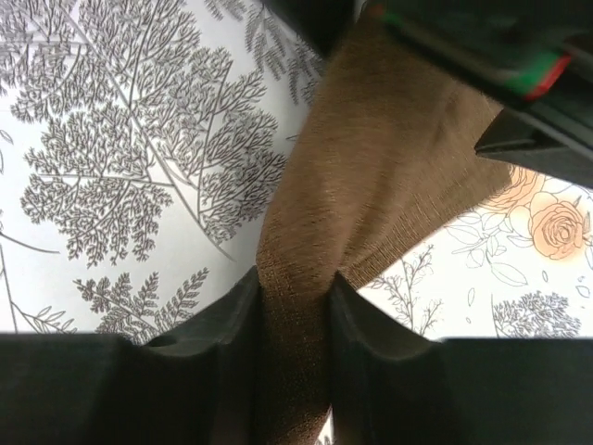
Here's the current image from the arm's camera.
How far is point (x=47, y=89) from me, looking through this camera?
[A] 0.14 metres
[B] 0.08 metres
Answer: A
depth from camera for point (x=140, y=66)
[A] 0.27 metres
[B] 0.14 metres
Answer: B
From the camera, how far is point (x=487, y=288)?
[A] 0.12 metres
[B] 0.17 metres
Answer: B
